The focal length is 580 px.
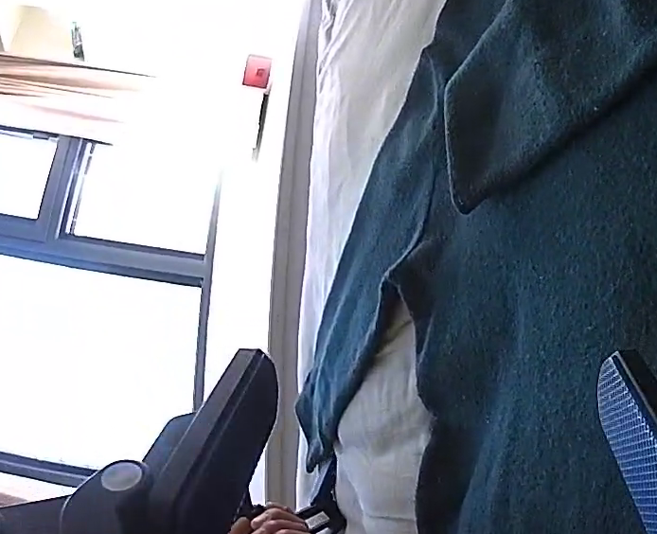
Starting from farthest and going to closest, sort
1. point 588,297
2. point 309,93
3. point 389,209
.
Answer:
point 309,93 → point 389,209 → point 588,297

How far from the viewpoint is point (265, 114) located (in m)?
2.615

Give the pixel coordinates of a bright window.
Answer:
[44,299]

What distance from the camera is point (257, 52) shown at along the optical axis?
256.6 centimetres

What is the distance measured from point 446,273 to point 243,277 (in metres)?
2.179

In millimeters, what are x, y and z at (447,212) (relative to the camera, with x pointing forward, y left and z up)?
(371, -76, 35)

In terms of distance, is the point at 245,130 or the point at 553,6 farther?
the point at 245,130

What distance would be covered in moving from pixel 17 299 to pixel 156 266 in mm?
694

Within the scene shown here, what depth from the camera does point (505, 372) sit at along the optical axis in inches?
11.07

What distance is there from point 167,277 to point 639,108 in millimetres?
2553

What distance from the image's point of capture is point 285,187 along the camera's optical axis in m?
1.731

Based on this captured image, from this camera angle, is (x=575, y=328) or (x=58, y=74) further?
(x=58, y=74)

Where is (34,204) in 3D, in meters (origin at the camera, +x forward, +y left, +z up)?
(2.582, 1.432, 0.260)

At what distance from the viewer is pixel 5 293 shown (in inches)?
95.61

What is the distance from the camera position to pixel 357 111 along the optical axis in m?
0.658

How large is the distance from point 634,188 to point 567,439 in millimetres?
107

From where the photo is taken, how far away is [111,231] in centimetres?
261.4

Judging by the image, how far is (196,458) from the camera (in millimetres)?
88
